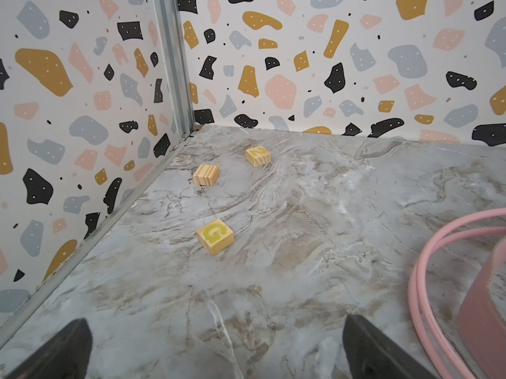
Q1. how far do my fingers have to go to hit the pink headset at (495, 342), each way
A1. right: 16.7 cm / down: 5.7 cm / forward: 3.5 cm

